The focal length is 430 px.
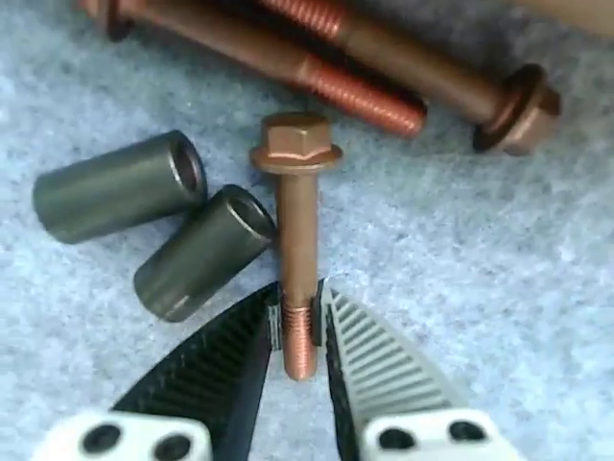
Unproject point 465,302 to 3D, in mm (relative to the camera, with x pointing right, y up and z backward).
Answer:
(43, -20, -118)

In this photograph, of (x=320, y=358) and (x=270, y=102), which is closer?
(x=270, y=102)

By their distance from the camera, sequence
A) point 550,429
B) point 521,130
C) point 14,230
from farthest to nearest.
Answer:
point 550,429
point 14,230
point 521,130

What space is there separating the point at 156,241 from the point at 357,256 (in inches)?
2.07

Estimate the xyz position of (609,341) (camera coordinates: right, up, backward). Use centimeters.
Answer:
(8.5, -3.1, -12.2)

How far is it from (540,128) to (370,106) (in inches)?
1.33

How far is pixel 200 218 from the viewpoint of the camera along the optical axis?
0.097m

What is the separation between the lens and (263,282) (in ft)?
0.385

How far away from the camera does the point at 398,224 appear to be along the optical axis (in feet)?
0.359

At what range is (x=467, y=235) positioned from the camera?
0.110 metres

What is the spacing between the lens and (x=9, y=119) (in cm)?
10.1

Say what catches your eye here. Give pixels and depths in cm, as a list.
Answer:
- bolt [241,49]: 8.6 cm

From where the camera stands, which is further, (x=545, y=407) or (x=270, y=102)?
(x=545, y=407)

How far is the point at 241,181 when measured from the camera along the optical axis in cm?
10.6

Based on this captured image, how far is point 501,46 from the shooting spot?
9.2 cm

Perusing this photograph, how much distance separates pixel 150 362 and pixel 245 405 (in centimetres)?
5.2

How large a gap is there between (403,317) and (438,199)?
35 millimetres

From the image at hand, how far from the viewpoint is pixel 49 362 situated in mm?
130
